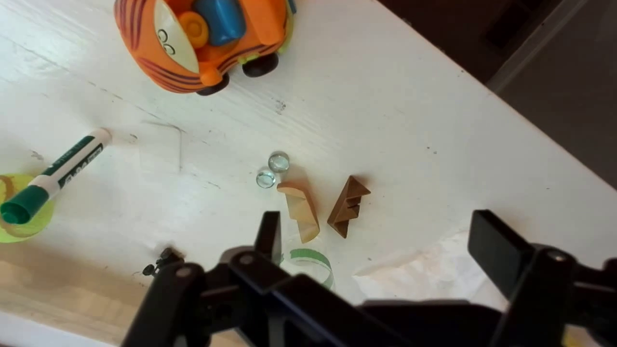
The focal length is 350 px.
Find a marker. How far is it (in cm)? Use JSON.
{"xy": [22, 206], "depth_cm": 22.4}
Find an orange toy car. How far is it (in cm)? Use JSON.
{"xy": [189, 37], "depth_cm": 22.8}
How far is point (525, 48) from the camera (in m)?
1.266
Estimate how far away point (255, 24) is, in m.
0.220
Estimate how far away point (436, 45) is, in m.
1.277
